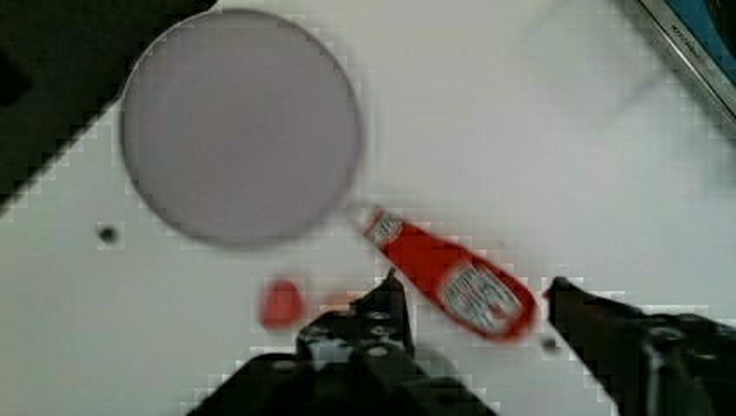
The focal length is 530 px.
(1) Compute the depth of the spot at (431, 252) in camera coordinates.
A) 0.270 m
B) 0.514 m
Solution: B)
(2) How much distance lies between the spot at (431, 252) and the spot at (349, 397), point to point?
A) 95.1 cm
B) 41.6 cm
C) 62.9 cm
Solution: B)
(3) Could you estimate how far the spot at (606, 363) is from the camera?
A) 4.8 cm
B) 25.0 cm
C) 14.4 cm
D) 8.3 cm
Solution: C)
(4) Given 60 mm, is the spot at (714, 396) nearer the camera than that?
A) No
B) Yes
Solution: A)
